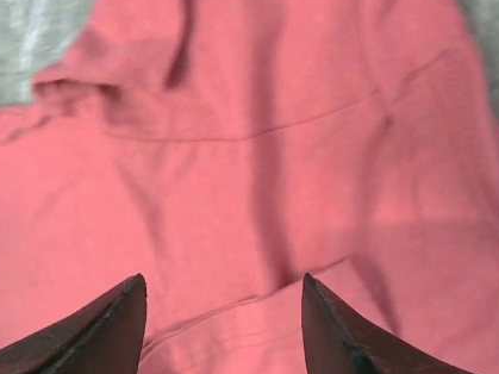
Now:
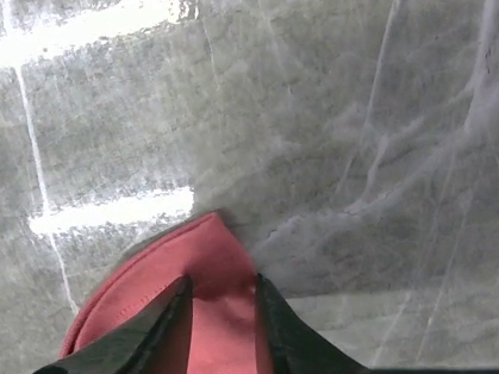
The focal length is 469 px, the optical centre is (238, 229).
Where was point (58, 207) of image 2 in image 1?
out of view
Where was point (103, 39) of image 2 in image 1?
out of view
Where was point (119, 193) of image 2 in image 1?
out of view
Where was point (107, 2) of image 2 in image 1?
out of view
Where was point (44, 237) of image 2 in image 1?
out of view
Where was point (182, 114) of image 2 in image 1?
out of view
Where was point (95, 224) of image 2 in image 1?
out of view
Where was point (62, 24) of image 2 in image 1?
out of view
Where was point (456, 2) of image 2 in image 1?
out of view
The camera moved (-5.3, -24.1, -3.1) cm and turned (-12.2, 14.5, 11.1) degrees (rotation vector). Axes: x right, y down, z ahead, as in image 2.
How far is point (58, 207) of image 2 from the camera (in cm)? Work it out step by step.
Match in image 1: out of view, so can't triangulate
Estimated depth ≈ 14.4 cm
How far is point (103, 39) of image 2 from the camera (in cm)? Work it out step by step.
Match in image 1: out of view, so can't triangulate
Estimated depth ≈ 11.7 cm
